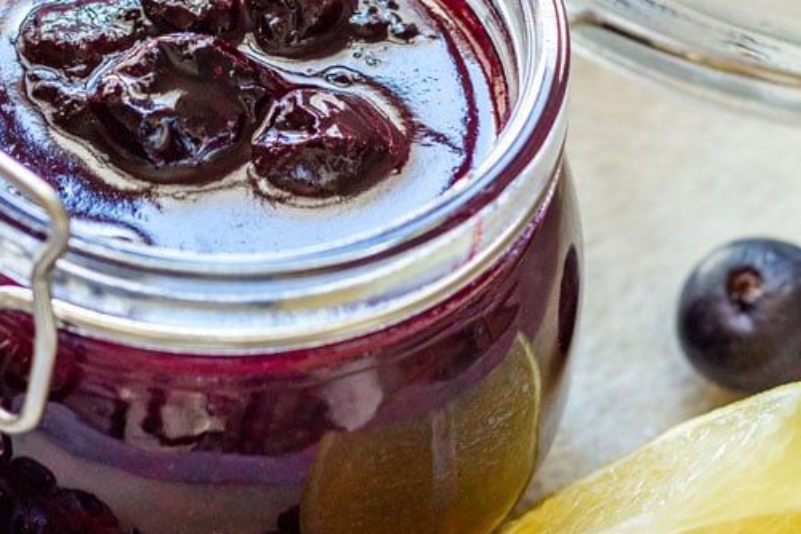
**Find the distance between the cooked blueberry in sauce at (177,106) and the surface at (638,199). Measure in centimeters. Just the number.**
9.0

**Which would the camera see as farther away: the surface at (98,183) or the surface at (638,244)?**
surface at (638,244)

**Camera distance of the cooked blueberry in sauce at (177,106)? Measure in centimeters. Just the number.**
30.3

**What depth does the camera see the surface at (638,199) at? Measure in centimeters. Just the number.**
37.5

